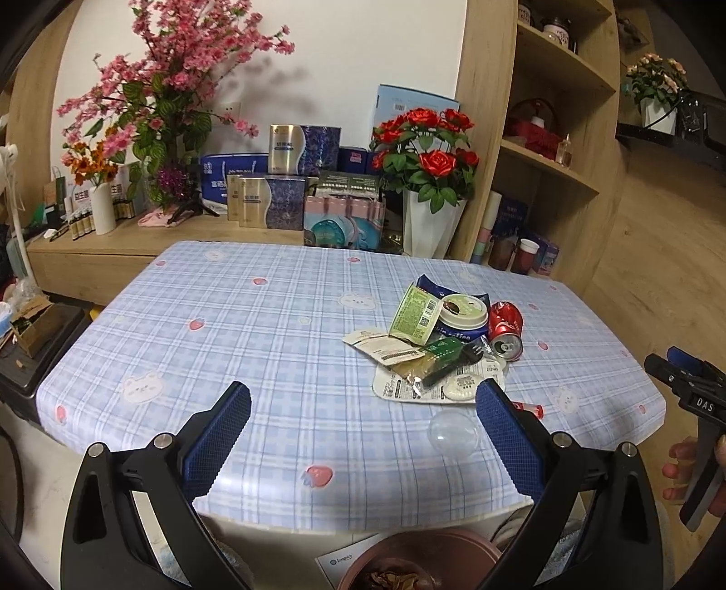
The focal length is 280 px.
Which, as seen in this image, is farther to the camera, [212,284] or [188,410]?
[212,284]

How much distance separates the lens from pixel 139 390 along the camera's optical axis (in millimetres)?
259

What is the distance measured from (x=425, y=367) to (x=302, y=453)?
183mm

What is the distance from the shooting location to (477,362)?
34.8 cm

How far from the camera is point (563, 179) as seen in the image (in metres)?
0.74

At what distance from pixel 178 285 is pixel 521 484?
1.884ft

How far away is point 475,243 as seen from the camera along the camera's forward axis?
0.69 m

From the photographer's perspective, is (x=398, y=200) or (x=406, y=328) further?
(x=398, y=200)

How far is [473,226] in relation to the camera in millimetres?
681

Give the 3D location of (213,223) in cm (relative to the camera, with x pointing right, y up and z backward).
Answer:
(-50.4, 26.8, -83.4)

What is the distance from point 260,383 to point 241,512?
0.16 metres

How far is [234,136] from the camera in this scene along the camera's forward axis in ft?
2.75

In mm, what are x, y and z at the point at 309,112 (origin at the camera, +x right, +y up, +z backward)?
(-181, 666, -809)

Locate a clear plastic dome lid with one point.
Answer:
(453,431)

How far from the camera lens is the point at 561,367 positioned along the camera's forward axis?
16.11 inches

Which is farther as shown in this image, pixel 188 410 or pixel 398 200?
pixel 398 200

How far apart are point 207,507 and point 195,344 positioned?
9.08 inches

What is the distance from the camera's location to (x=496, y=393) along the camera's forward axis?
95mm
